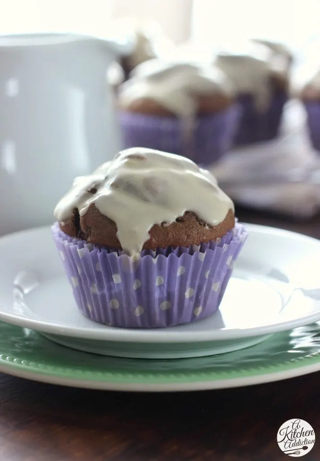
* **distance from camera to the blurred muffin in background at (179, 110):** 62.2 centimeters
* **depth reading for the purple cupcake liner at (148, 281):** 37.8 centimeters
* **measured depth of the surface at (85, 264):** 38.3 centimeters
* **the muffin top at (146, 203) ↔ the blurred muffin in background at (179, 110) distance:** 25.8 centimeters
* **the muffin top at (146, 203) distance from lens:** 37.3 centimeters
* **closer to viewer the chocolate muffin at (147, 241) vs the surface at (5, 75):** The chocolate muffin at (147, 241)
